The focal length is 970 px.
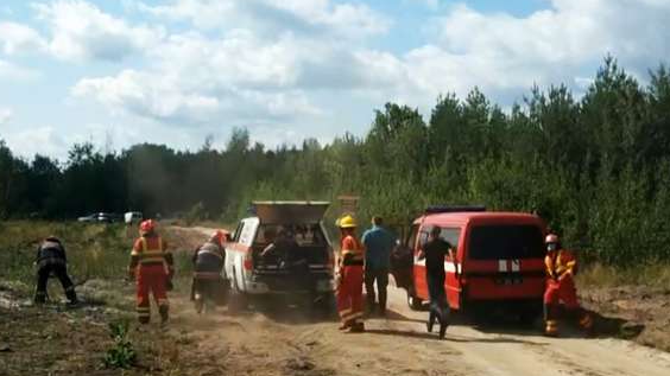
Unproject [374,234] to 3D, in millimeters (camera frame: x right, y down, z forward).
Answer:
(733, 854, 17796)

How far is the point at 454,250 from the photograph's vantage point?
16.8m

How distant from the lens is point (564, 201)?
26.8 meters

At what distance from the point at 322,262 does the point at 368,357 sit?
5.92m

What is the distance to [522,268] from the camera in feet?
53.9

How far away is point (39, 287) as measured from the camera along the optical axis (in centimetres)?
2080

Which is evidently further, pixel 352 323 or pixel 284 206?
pixel 284 206

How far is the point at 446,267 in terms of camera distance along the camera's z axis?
17.2 m

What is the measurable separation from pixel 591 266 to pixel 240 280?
10.1 m

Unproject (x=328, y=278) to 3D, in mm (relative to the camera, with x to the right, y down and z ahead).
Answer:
(-125, 1724, 18433)

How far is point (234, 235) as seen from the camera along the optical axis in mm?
20651

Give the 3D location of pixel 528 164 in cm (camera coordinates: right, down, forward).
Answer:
(648, -80, 3245)

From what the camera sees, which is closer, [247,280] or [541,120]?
[247,280]

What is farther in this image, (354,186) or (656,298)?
(354,186)

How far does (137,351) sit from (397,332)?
15.1 feet

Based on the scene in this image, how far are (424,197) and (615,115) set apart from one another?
10.8 meters

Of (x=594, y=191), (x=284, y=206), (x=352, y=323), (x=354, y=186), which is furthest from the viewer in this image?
(x=354, y=186)

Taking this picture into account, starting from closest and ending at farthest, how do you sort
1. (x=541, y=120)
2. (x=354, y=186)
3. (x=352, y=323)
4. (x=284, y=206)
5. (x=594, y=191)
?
(x=352, y=323), (x=284, y=206), (x=594, y=191), (x=541, y=120), (x=354, y=186)

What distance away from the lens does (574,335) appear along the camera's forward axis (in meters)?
15.6

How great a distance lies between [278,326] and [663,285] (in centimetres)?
837

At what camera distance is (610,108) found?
1773 inches

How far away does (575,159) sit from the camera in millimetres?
45736

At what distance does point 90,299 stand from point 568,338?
449 inches
